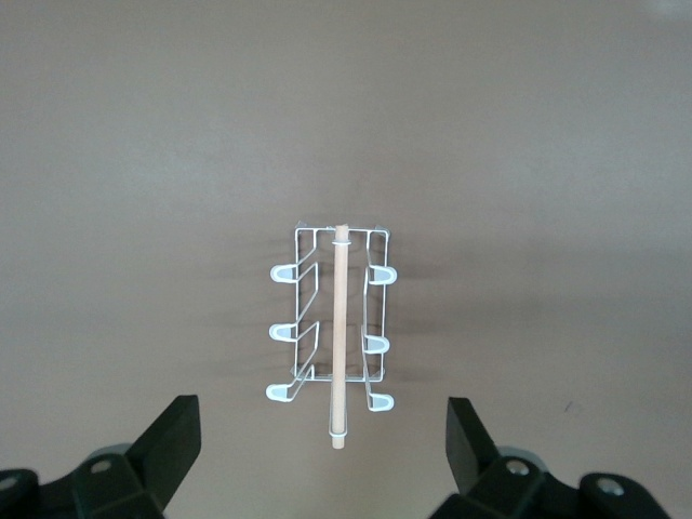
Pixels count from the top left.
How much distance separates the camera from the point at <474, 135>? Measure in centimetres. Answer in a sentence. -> Judging by eye, the point at <474, 135> is 59.3 cm from the camera.
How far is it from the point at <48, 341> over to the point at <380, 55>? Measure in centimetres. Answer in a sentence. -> The estimated distance from the point at <380, 55> to the point at <48, 341> is 64.7 cm.
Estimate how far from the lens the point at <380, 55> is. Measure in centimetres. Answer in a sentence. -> The camera sees the point at <380, 55> at a depth of 57.7 cm.
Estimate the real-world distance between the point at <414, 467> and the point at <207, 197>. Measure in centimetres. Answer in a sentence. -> Between the point at <414, 467> and the point at <207, 197>, the distance is 52.7 cm.
